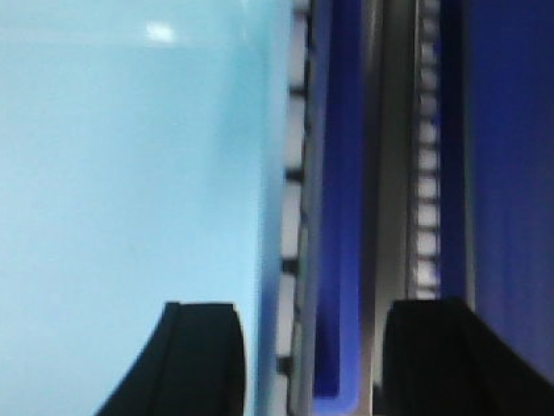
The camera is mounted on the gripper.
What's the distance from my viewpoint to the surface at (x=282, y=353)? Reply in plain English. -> The estimated depth of the surface at (x=282, y=353) from the camera is 0.228 meters.
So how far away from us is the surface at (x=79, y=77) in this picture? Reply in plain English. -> Along the camera's viewing axis, the surface at (x=79, y=77) is 0.235 meters out.
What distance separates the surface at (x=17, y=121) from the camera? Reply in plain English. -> Looking through the camera, the surface at (x=17, y=121) is about 0.226 meters away.
